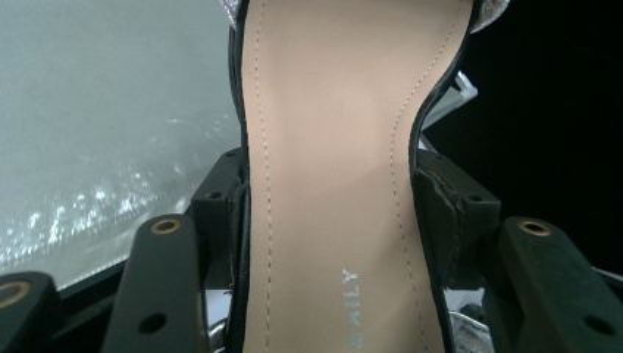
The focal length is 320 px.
Q: What distance separates pixel (256, 143) from the camera?
A: 0.092 m
B: 0.050 m
C: 0.171 m
D: 0.317 m
A: A: 0.092 m
Q: Pixel (109, 122) is how far from the camera?
A: 0.342 m
B: 0.074 m
C: 0.159 m
D: 0.035 m
A: A: 0.342 m
Q: what depth is pixel (435, 253) at
A: 0.045 m
B: 0.013 m
C: 0.024 m
D: 0.086 m
A: D: 0.086 m
Q: Checking: how far is pixel (209, 105) from my camera right now?
A: 0.409 m
B: 0.719 m
A: A: 0.409 m
